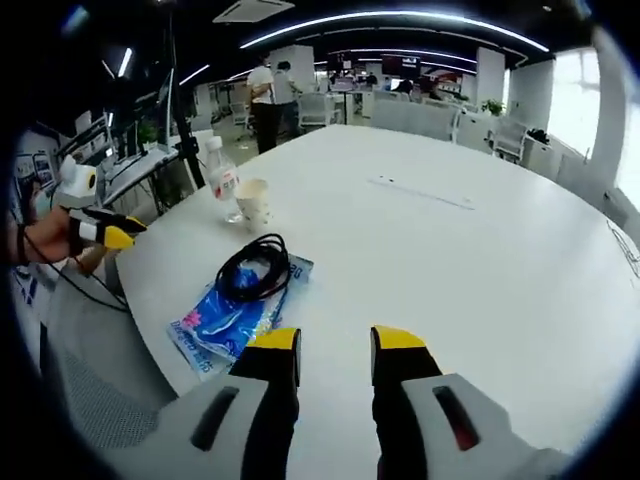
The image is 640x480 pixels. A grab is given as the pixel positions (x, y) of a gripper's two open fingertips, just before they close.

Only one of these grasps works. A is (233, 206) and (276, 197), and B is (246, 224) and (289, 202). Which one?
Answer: A

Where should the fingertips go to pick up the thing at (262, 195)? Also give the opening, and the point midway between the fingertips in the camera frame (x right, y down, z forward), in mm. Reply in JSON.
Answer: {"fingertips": [[233, 211], [276, 197]], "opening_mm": 84, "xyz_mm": [-135, -55, 364]}

